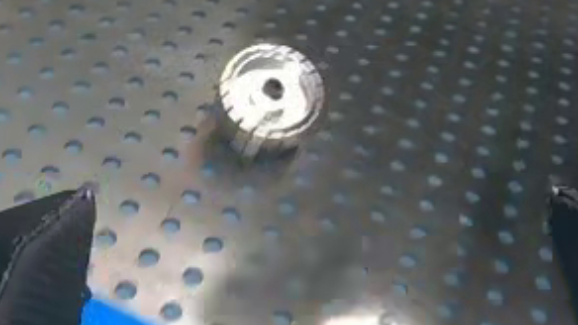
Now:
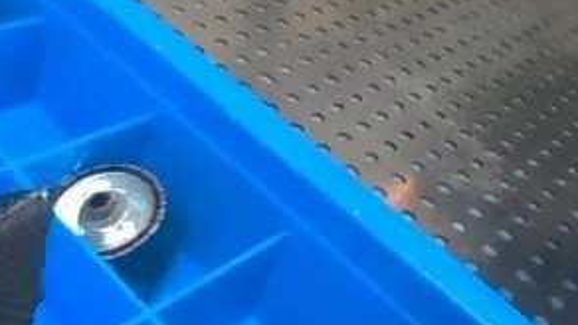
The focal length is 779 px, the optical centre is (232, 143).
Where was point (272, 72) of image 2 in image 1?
[5, 103]
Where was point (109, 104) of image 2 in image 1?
out of view
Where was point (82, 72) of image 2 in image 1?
out of view
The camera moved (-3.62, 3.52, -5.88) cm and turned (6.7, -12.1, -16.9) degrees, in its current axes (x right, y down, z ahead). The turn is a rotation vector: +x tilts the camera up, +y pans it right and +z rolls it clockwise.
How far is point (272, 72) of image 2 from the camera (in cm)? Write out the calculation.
Same point in image 1: (5, 103)
Lens distortion: small
Without the rotation = (5, 103) rotated by (-6.7, 12.1, 16.9) degrees = (181, 155)
Disparity in x = 181 - 272 = -91 px
Pixels from centre = 181 - 232 = -51 px
Depth = (focal length · move right - pixels from centre · move ahead) / disparity = (779 · (-3.62) - (-51) · (-5.88)) / (-91) = (-2819.98 - 299.88) / (-91) = -3119.86 / (-91) = 34.3 cm
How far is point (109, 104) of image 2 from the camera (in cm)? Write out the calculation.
Same point in image 1: out of view, so can't triangulate
Depth ≈ 24.9 cm
